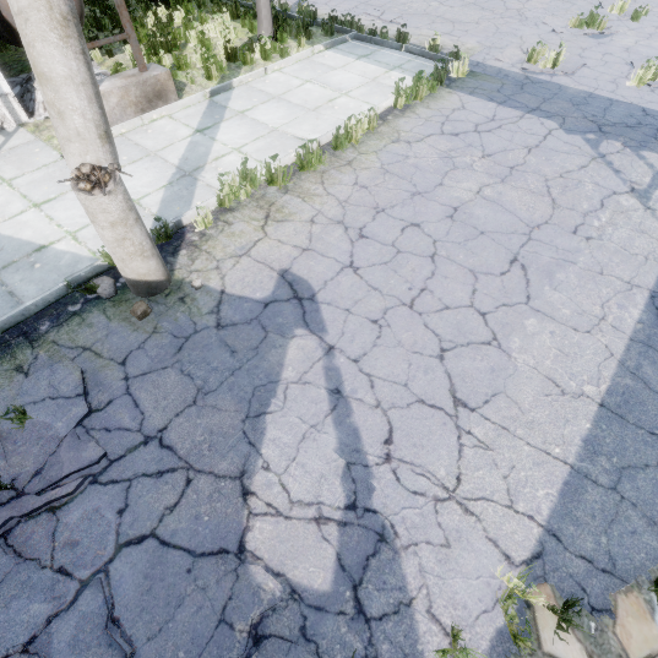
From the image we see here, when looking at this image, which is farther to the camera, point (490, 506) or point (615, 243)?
point (615, 243)

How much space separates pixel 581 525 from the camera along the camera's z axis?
3188 millimetres

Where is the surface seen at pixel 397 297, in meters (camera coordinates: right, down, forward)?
(0.85, -0.39, 4.76)

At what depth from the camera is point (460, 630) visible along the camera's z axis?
254cm

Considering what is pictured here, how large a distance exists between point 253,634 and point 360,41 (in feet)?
40.6

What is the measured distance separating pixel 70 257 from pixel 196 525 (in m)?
3.98

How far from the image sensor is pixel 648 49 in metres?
9.77

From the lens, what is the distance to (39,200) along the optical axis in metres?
6.10

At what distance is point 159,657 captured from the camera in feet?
9.07

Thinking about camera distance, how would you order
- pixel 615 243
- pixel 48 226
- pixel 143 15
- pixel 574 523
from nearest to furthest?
pixel 574 523, pixel 615 243, pixel 48 226, pixel 143 15

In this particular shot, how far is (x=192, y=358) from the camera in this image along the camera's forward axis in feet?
14.1

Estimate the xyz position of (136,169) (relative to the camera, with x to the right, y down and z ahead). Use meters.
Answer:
(-3.17, -2.64, 6.58)

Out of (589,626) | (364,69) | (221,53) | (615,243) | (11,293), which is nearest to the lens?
(589,626)

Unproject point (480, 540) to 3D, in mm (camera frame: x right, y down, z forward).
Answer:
(1234, 1713, 3144)

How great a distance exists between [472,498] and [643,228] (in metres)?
4.89

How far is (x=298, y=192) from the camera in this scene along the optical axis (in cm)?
612

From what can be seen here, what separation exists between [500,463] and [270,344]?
2588 millimetres

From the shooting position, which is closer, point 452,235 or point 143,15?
point 452,235

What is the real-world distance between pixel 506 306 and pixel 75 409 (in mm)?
4758

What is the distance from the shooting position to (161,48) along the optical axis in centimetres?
958

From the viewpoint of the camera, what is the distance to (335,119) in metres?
7.44

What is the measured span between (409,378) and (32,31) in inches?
164

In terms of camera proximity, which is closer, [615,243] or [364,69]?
[615,243]
